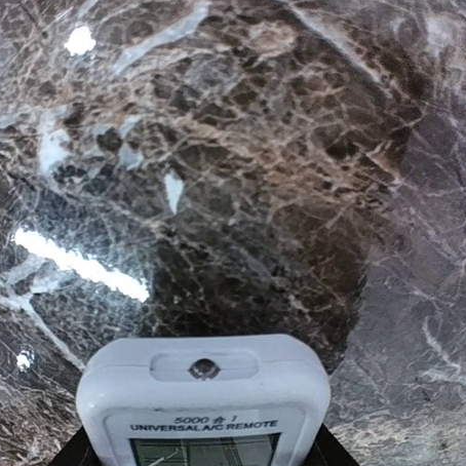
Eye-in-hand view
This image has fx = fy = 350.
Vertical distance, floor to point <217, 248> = 0.000m
